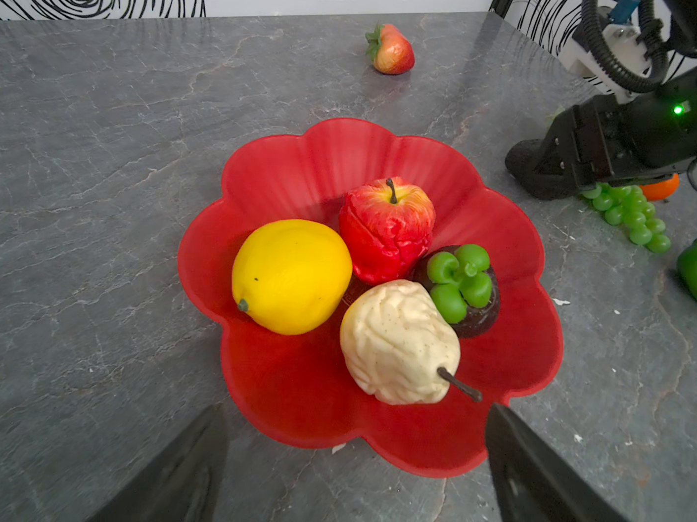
Lowering the maximum range of a depth filter until one of the red plastic strawberry @ (389,47) or the red apple is dropped, which goes first? -> The red plastic strawberry
Considering only the red apple and the red plastic strawberry @ (389,47), is the red apple in the background or the foreground? -> The foreground
Using the usual image convention with the origin at the top-left corner, which has a smaller row index: the red plastic strawberry @ (389,47) or the red apple? -> The red plastic strawberry
